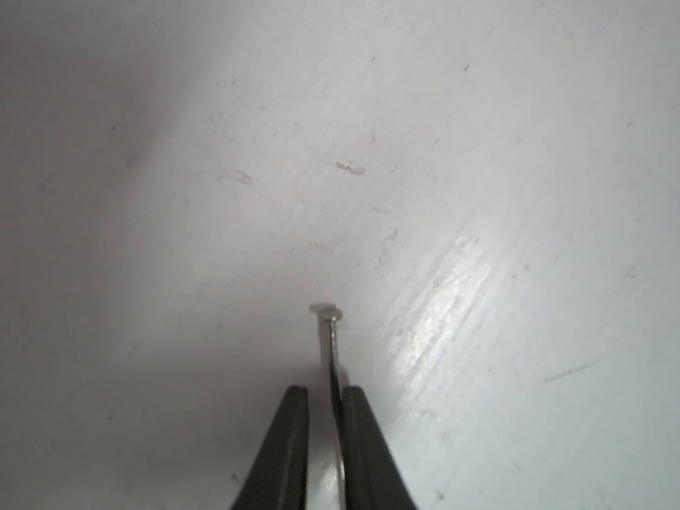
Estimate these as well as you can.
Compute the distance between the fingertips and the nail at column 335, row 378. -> 16 mm
